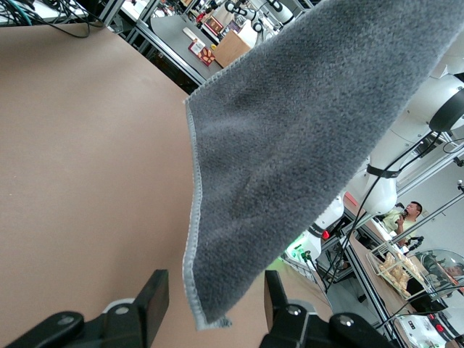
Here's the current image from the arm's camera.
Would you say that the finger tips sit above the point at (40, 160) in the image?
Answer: no
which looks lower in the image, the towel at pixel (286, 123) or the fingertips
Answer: the fingertips
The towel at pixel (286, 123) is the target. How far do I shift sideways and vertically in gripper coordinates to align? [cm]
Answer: right 4.1 and up 9.3
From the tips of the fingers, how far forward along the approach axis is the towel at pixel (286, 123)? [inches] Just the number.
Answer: 0.4
